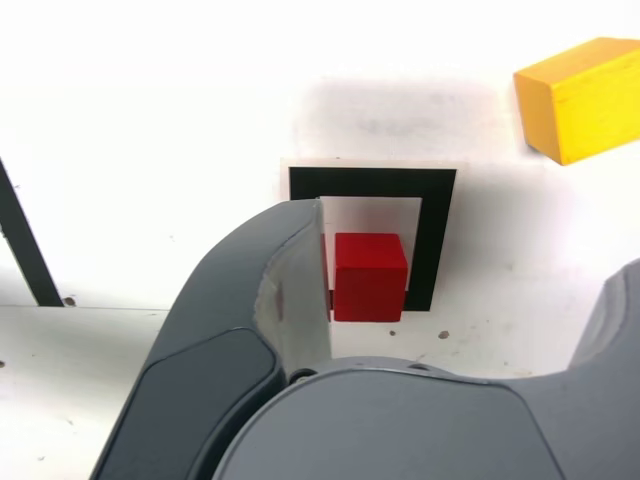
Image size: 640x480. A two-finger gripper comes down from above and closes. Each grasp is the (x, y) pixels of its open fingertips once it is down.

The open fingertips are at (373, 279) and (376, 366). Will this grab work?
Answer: No

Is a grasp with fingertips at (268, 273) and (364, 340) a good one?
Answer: No

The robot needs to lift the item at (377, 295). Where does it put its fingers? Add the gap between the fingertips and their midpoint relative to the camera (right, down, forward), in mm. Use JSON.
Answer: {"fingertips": [[315, 266], [414, 268]], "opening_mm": 63, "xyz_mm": [31, 17, 250]}

